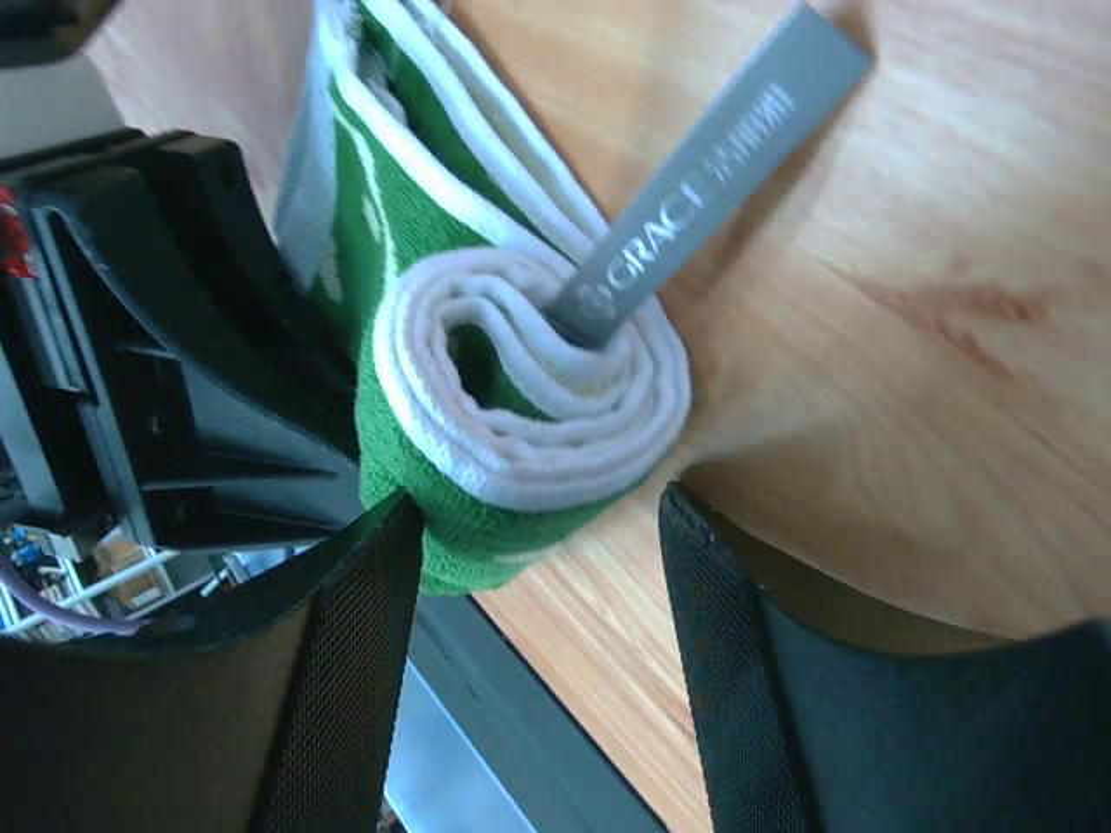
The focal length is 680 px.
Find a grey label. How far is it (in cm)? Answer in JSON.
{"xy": [801, 73], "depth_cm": 8.6}
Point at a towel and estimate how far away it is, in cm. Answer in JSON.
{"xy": [434, 221], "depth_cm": 13.4}
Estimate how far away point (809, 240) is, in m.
0.10
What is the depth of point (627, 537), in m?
0.17
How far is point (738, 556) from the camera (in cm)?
10.2
